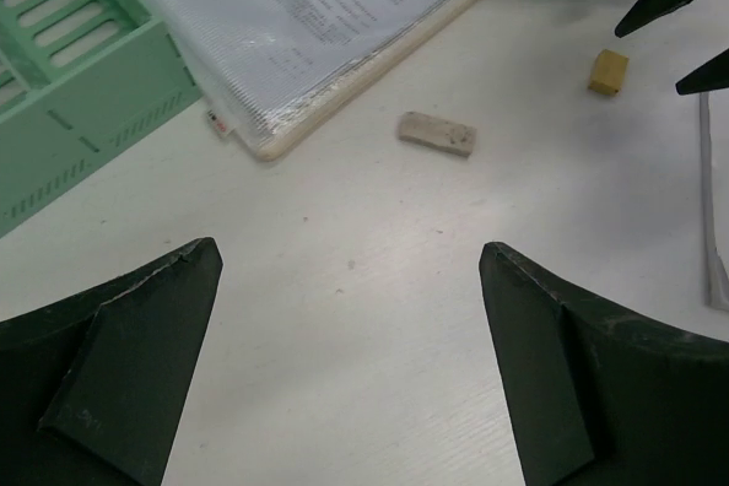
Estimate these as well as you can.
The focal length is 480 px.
<question>To tow the green file rack at pixel (55, 59) toward the nearer side edge of the picture, do you pull it left?</question>
<answer>yes</answer>
<question>If this photo were flipped top-to-bottom, on which side of centre would the green file rack at pixel (55, 59) be: right or left?</question>
<answer>left</answer>
